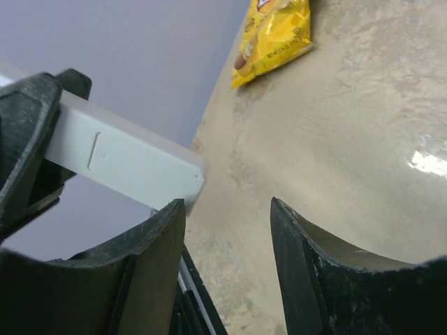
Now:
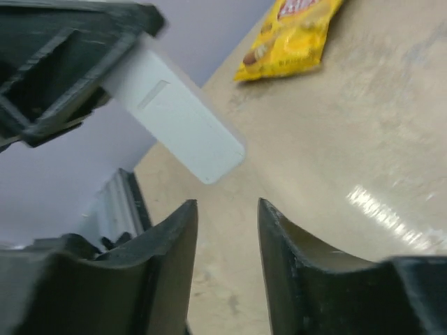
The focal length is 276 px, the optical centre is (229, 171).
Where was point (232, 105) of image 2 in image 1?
[236, 114]
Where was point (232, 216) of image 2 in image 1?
[260, 234]
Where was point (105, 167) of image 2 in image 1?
[139, 208]
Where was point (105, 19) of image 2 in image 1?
moved
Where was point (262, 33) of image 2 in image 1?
[246, 31]
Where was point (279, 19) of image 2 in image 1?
[260, 10]
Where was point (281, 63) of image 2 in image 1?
[269, 55]
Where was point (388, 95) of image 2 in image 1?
[396, 51]
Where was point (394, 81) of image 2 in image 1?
[399, 32]
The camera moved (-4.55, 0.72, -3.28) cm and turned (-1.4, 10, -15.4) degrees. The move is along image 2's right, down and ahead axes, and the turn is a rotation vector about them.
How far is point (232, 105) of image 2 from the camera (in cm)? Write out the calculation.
In image 1: (236, 114)
Lens distortion: small
Without the rotation = (236, 114) rotated by (1.4, -10, 15.4) degrees = (204, 104)
Parallax in x = 204 - 232 = -28 px
Pixels from centre = 204 - 229 = -25 px
Depth = (focal length * move right - pixels from centre * move ahead) / parallax = (276 * (-4.55) - (-25) * (-3.28)) / (-28) = (-1255.8 - 82) / (-28) = -1337.8 / (-28) = 47.8 cm
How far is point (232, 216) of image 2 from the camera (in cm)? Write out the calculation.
In image 1: (260, 234)
Lens distortion: small
Without the rotation = (260, 234) rotated by (1.4, -10, 15.4) degrees = (195, 227)
Parallax in x = 195 - 232 = -37 px
Pixels from centre = 195 - 229 = -34 px
Depth = (focal length * move right - pixels from centre * move ahead) / parallax = (276 * (-4.55) - (-34) * (-3.28)) / (-37) = (-1255.8 - 111.52) / (-37) = -1367.32 / (-37) = 37.0 cm
